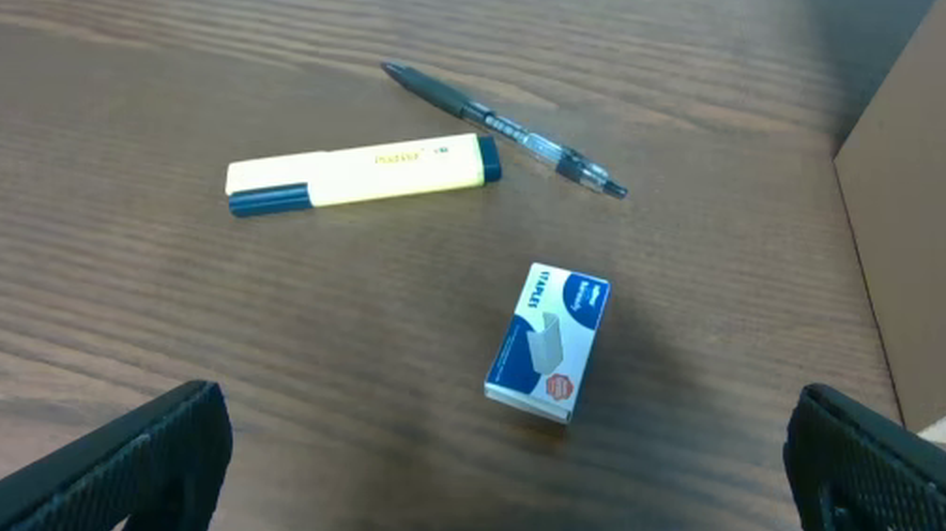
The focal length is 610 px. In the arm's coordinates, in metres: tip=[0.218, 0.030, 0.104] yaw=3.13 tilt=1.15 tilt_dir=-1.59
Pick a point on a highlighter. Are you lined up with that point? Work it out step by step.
Highlighter: pixel (438, 164)
Where the gripper would land if it went straight down: below the picture
Offset right in the picture ≈ -0.025 m
Offset up in the picture ≈ 0.149 m
Picture right, in the arm's axes = (cos(yaw), sin(yaw)) = (cos(3.13), sin(3.13)) = (-1.000, 0.012)
Picture up, in the arm's axes = (-sin(yaw), cos(yaw)) = (-0.012, -1.000)
Move = offset right × picture right + offset up × picture up = -0.025 × (-1.000, 0.012) + 0.149 × (-0.012, -1.000) = (0.023, -0.149) m
New position = tip + move = (0.218, 0.030) + (0.023, -0.149) = (0.241, -0.119) m
Distance to move = √(0.023² + (-0.149)²) = 0.151 m
Lined up (within 0.02 m)? 0.151 ≥ 0.02, so no
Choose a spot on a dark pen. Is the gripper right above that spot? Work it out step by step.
Dark pen: pixel (571, 164)
Where the gripper would land if it went straight down: below the picture
Offset right in the picture ≈ 0.035 m
Offset up in the picture ≈ 0.157 m
Picture right, in the arm's axes = (cos(yaw), sin(yaw)) = (cos(3.13), sin(3.13)) = (-1.000, 0.012)
Picture up, in the arm's axes = (-sin(yaw), cos(yaw)) = (-0.012, -1.000)
Move = offset right × picture right + offset up × picture up = 0.035 × (-1.000, 0.012) + 0.157 × (-0.012, -1.000) = (-0.037, -0.157) m
New position = tip + move = (0.218, 0.030) + (-0.037, -0.157) = (0.181, -0.127) m
Distance to move = √((-0.037)² + (-0.157)²) = 0.161 m
Lined up (within 0.02 m)? 0.161 ≥ 0.02, so no
